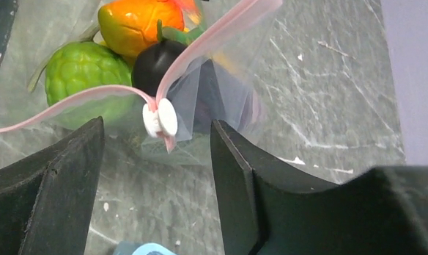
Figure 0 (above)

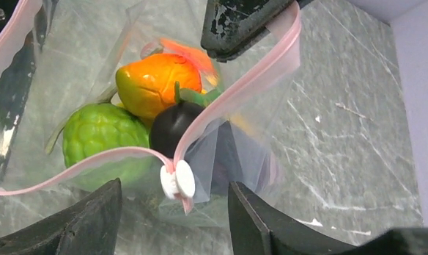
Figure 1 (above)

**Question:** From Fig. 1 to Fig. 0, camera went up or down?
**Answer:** Down

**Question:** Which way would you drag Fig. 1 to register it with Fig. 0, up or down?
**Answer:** Up

